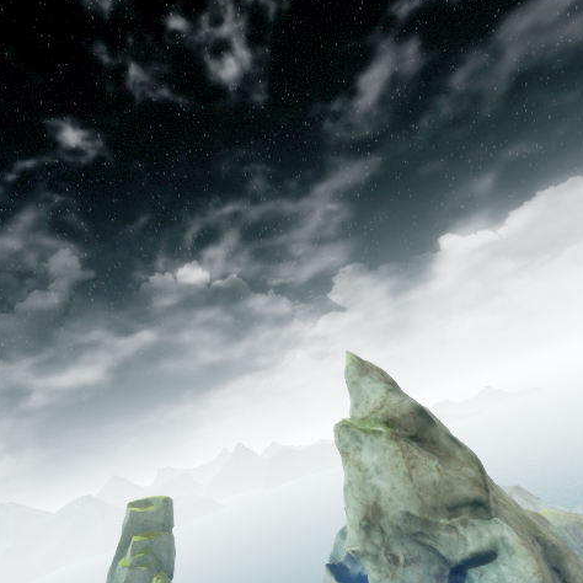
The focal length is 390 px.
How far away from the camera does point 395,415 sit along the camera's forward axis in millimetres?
38547

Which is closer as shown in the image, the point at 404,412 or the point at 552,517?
the point at 404,412

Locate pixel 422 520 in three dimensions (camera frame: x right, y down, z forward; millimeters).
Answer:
(10418, 19308, 33709)

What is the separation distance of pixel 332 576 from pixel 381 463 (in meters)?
23.2

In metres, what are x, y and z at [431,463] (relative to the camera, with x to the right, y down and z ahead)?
(11.74, 15.39, 35.59)

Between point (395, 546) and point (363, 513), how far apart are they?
10.7 feet

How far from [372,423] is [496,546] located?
12.3 m

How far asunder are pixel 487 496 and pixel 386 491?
7.98 meters

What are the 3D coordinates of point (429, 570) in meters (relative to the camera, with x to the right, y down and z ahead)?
(10.75, 22.77, 33.02)

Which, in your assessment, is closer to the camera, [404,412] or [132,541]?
[404,412]

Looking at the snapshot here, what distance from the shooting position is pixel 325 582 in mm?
49386

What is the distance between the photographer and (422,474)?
1383 inches

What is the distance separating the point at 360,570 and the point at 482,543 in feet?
76.3

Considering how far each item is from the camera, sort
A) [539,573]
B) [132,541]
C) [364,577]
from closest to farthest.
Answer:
[539,573]
[364,577]
[132,541]

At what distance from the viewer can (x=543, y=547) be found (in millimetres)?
32247

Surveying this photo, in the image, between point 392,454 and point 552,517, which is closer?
point 392,454

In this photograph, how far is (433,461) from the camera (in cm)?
3564

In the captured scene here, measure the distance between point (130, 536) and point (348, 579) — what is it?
98.1 ft

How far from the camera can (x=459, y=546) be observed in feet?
107

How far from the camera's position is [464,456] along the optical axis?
36.7m

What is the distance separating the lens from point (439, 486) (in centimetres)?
3448

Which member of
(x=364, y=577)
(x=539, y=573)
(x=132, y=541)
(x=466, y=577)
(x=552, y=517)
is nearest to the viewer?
(x=539, y=573)

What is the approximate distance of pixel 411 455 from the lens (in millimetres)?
36118
